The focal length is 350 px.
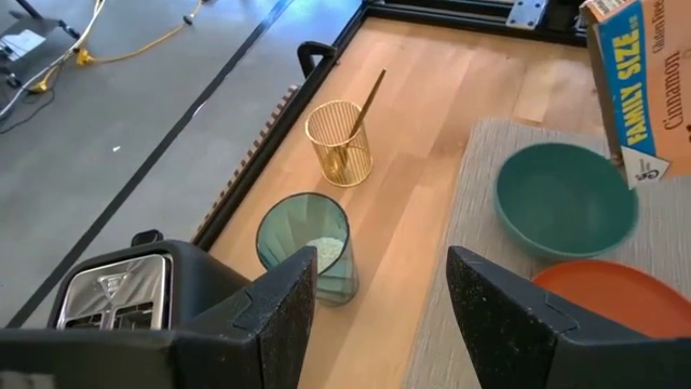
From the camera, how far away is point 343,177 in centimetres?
51.7

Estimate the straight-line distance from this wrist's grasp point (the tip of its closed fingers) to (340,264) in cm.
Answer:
21.9

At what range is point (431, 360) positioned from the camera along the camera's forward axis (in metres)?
0.398

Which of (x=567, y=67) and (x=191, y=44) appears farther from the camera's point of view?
(x=191, y=44)

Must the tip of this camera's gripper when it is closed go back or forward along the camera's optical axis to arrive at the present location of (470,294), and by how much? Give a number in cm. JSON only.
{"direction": "back", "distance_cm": 2.1}

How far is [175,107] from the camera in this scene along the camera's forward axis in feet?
6.732

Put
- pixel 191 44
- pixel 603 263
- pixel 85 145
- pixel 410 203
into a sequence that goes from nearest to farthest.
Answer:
1. pixel 603 263
2. pixel 410 203
3. pixel 85 145
4. pixel 191 44

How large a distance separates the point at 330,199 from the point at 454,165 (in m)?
0.257

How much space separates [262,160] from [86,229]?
1.627m

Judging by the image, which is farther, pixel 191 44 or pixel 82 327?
pixel 191 44

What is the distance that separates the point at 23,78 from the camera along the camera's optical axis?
242.2cm

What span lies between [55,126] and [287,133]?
7.672 ft

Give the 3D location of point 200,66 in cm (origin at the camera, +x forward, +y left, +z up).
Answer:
(221.6, 94.8, 84.0)

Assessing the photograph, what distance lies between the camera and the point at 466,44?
0.651 meters

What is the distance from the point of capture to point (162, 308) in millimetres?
291

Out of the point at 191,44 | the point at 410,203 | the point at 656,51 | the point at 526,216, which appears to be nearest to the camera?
the point at 656,51

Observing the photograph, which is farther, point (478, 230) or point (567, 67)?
point (567, 67)

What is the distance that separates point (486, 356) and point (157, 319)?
0.287 m

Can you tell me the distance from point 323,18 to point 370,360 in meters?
2.324

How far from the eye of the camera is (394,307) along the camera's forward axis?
1.429ft

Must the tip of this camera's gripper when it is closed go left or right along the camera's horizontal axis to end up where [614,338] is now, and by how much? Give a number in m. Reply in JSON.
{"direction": "right", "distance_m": 0.032}

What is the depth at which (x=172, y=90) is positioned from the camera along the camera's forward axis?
7.018 feet

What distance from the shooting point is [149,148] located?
1.914 meters

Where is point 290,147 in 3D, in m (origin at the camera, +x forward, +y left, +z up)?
(0.596, 0.098, 0.086)

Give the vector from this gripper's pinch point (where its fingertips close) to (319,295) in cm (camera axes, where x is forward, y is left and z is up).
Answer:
(27.1, 4.2, -8.7)

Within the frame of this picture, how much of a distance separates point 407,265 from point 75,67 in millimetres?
3014

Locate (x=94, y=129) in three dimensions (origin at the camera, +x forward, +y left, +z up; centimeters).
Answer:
(208.2, 153.2, 41.5)
